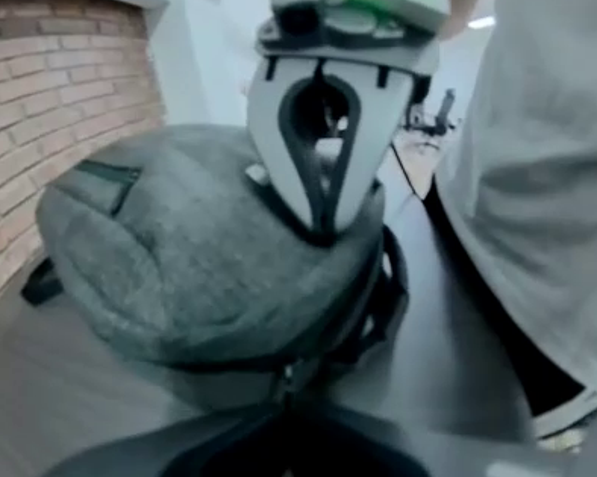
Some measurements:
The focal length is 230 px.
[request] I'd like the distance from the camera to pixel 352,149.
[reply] ~120 mm.
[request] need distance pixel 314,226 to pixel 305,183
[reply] ~24 mm.
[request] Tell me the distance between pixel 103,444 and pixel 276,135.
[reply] ~248 mm.
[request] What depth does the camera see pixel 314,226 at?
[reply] ~129 mm.
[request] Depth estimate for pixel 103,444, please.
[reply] ~90 mm.
